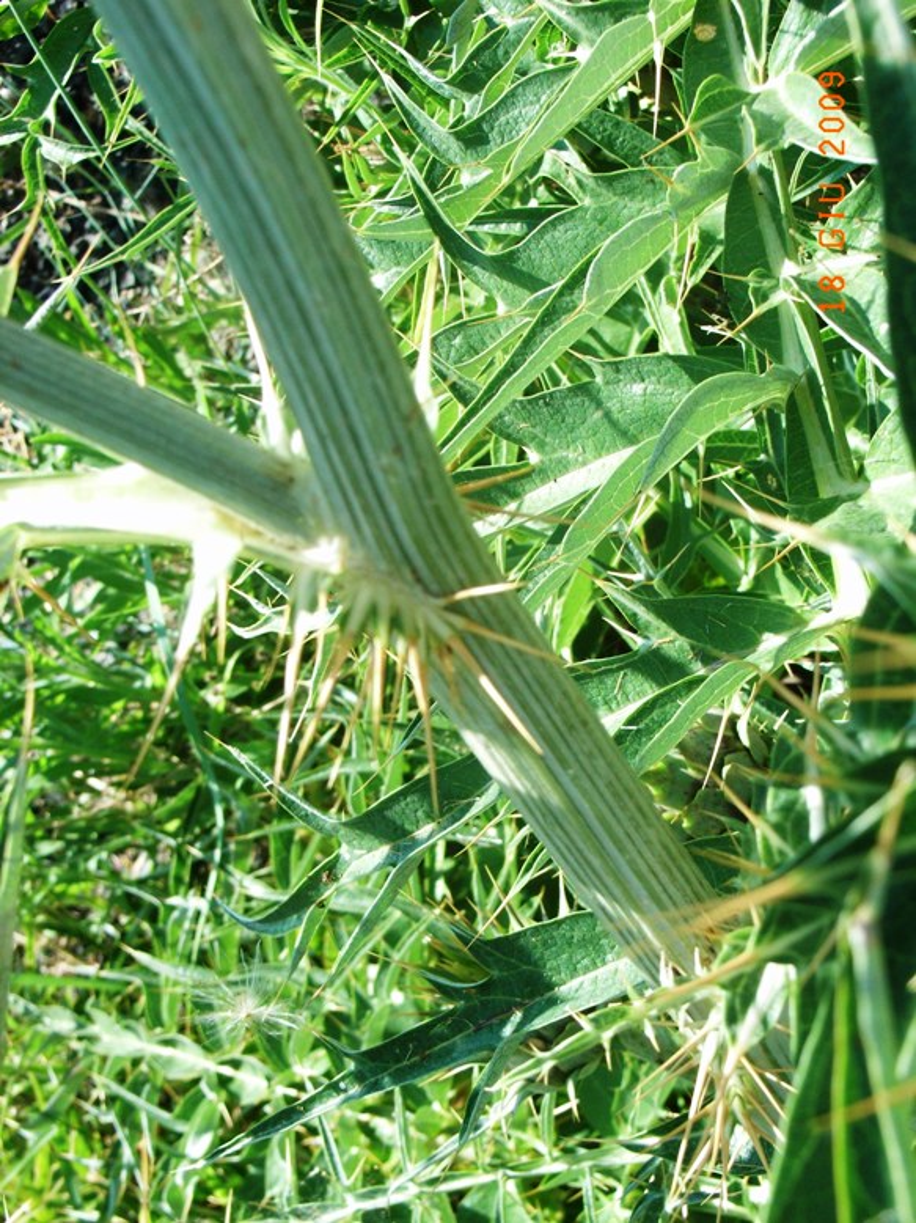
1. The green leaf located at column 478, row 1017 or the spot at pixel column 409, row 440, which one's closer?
spot at pixel column 409, row 440
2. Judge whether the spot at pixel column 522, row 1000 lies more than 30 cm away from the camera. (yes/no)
Yes
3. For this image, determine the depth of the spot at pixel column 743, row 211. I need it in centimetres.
51.3
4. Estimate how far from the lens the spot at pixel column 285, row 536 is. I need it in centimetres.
38.9
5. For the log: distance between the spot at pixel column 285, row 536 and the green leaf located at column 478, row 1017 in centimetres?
18.1
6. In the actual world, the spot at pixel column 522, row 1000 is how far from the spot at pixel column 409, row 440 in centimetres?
19.4
